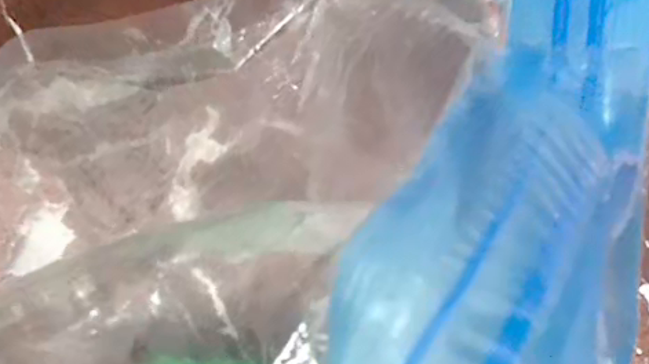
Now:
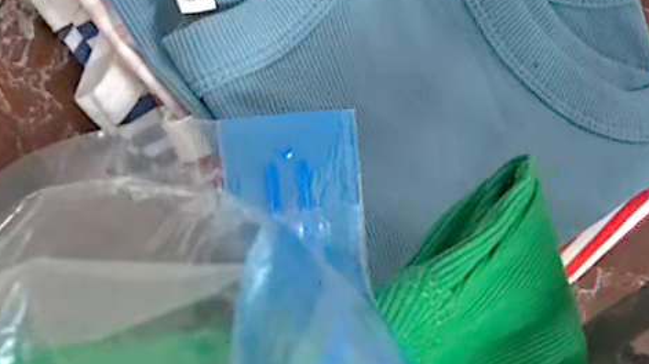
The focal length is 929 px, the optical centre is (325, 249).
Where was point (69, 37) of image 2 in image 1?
out of view
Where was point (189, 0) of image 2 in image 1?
out of view
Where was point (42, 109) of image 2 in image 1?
out of view
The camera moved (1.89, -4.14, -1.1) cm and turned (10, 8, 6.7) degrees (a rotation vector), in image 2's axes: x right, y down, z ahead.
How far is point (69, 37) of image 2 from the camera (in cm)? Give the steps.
Match in image 1: out of view, so can't triangulate
Estimated depth ≈ 30.9 cm
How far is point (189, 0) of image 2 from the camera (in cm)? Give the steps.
Match in image 1: out of view, so can't triangulate
Estimated depth ≈ 28.6 cm
